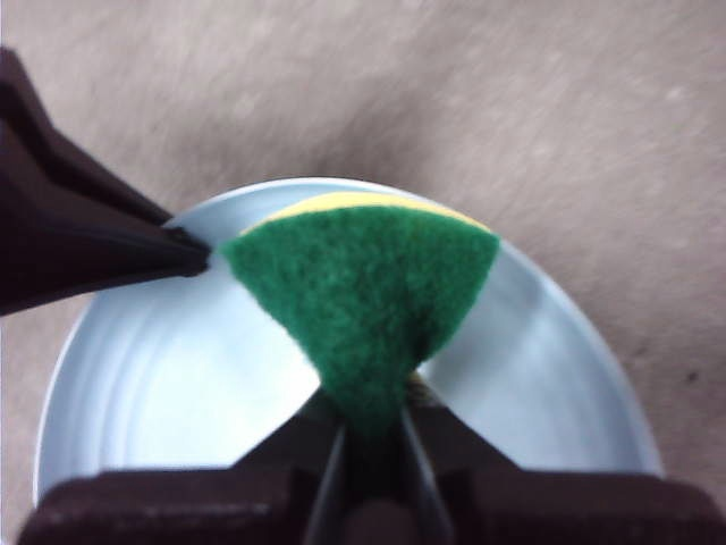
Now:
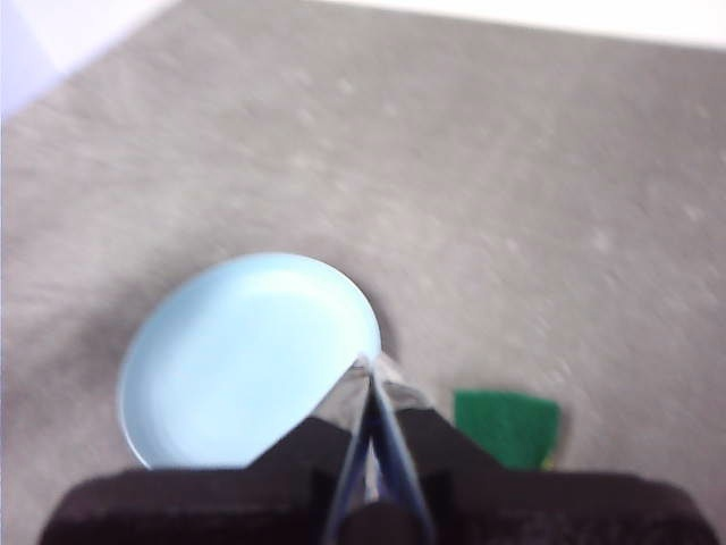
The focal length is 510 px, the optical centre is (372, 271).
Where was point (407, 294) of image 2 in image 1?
[515, 168]
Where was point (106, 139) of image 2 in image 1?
out of view
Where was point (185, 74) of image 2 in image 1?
out of view
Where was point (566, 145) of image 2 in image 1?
out of view
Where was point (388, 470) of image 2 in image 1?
on the gripper
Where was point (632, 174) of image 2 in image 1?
out of view
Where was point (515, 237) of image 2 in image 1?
[683, 82]
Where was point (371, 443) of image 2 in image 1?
on the gripper
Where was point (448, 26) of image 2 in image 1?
out of view
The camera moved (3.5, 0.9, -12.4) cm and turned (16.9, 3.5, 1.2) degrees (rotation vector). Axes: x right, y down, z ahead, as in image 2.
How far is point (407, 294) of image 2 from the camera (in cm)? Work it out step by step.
Same point in image 1: (515, 168)
Lens distortion: small
Without the rotation = (515, 168) rotated by (-16.9, -3.5, -1.2) degrees = (479, 318)
Parallax in x = 479 - 407 = 72 px
Pixels from centre = 479 - 372 = 107 px
Depth = (focal length × move right - pixels from centre × move ahead) / parallax = (510 × 3.5 - 107 × (-12.4)) / 72 = (1785 - (-1326.8)) / 72 = 3111.8 / 72 = 43.2 cm
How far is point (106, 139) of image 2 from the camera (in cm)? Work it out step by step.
Same point in image 1: out of view, so can't triangulate
Depth ≈ 64.9 cm
